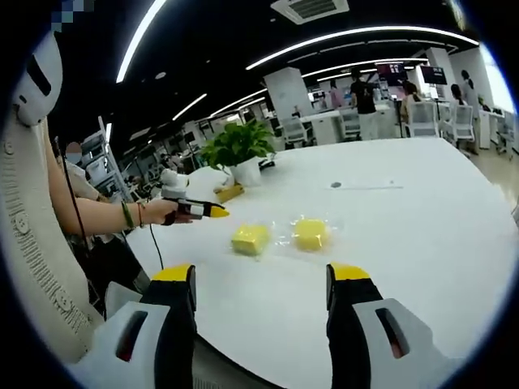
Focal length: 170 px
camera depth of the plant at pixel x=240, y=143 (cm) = 77.8
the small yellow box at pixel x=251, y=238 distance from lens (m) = 0.421
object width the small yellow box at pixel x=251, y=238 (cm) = 9.5
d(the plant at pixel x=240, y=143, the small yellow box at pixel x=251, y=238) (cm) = 50.1
